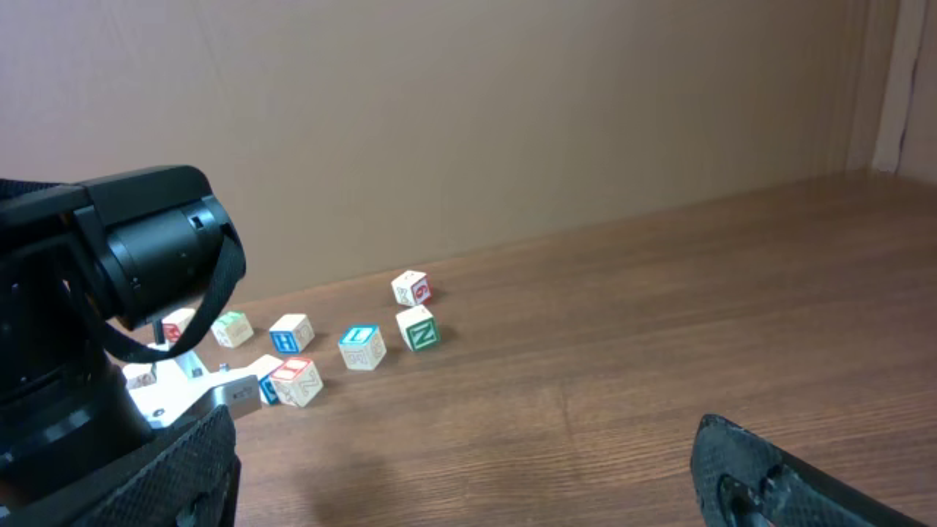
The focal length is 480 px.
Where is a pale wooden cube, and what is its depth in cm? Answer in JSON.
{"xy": [297, 381], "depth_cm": 41.1}
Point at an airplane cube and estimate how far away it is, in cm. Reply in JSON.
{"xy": [362, 349], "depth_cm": 43.6}
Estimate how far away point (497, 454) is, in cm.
32.4
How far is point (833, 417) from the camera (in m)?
0.29
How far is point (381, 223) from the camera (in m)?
0.63
